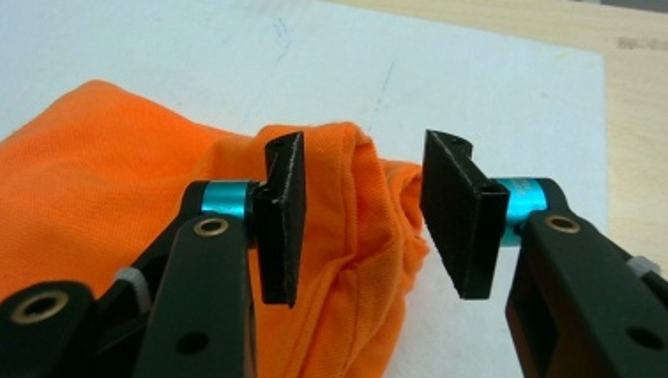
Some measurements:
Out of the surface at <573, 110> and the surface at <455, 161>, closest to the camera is the surface at <455, 161>.
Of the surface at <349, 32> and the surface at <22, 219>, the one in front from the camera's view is the surface at <22, 219>.
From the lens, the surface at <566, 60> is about 24.0 cm away.
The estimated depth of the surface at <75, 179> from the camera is 16.7 cm.
